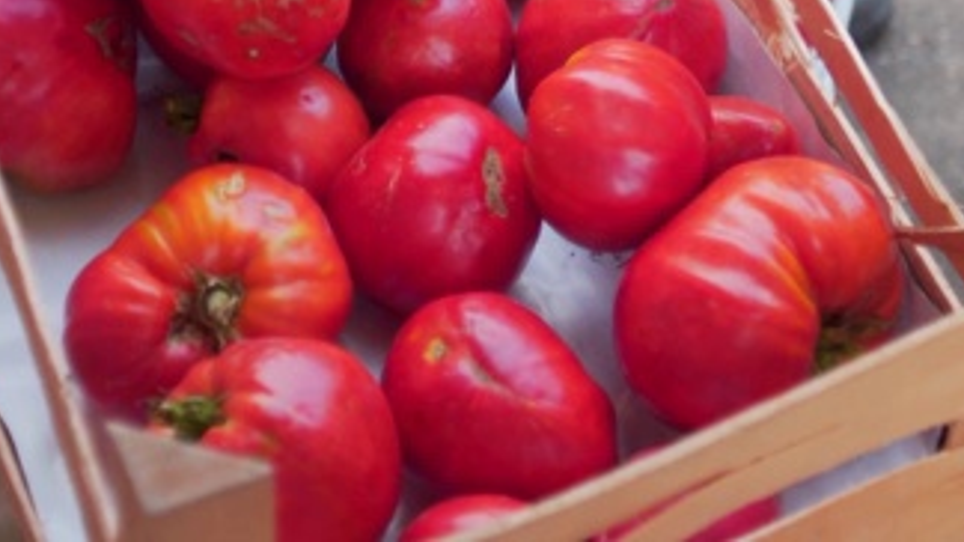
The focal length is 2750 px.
Q1. Out of pixel (917, 16) and pixel (257, 358), which one is the farther away?
A1. pixel (917, 16)

Q2. What is the Euclidean distance between the red tomato at (757, 290) and pixel (709, 391)? Answer in millimeters. Leave out the unit.
A2. 39

Q3. depth of the red tomato at (757, 290)
Answer in millimeters. Leave out the unit.
A3. 940

